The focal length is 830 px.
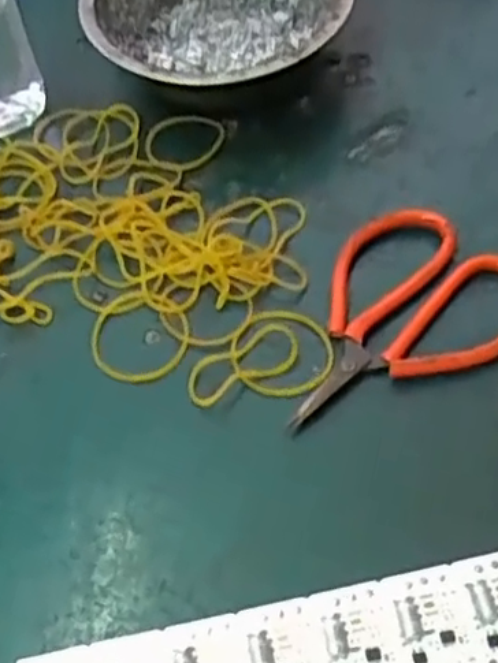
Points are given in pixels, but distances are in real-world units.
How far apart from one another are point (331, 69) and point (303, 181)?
78mm

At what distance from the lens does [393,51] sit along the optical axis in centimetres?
43.4

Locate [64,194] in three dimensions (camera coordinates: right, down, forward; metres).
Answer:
(-0.087, -0.063, 0.407)

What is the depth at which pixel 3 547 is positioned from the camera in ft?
0.975

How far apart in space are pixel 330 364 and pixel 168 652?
13.1 centimetres

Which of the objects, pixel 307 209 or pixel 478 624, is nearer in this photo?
pixel 478 624

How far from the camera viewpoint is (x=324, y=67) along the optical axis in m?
0.439

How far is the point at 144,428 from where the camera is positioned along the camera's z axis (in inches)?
12.70

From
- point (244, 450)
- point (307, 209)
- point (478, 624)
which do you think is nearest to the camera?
point (478, 624)

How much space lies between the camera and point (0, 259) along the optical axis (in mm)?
376

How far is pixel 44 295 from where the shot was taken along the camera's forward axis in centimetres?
36.6

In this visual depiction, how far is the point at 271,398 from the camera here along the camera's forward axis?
0.328 metres

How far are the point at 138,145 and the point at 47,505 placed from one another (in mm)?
190

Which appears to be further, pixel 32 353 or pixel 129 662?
pixel 32 353

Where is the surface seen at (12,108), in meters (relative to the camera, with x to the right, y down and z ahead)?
(-0.118, -0.110, 0.436)

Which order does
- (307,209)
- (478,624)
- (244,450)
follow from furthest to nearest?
(307,209) → (244,450) → (478,624)

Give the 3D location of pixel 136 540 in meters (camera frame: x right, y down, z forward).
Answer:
(-0.041, 0.077, 0.296)

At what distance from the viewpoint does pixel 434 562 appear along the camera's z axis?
11.02 inches

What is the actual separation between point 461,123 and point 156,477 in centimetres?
22.5

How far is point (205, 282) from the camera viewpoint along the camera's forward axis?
36.2cm

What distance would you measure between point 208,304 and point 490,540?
0.154m

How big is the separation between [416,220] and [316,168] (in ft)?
0.200

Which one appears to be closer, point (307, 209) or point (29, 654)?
point (29, 654)
